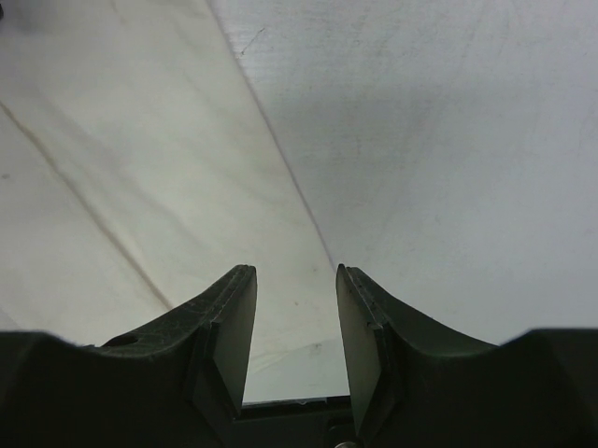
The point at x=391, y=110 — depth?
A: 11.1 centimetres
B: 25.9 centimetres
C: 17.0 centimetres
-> B: 25.9 centimetres
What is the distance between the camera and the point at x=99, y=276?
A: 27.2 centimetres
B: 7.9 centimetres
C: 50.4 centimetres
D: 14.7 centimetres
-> A: 27.2 centimetres
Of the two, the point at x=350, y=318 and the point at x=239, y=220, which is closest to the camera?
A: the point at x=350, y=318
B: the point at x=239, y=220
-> A: the point at x=350, y=318
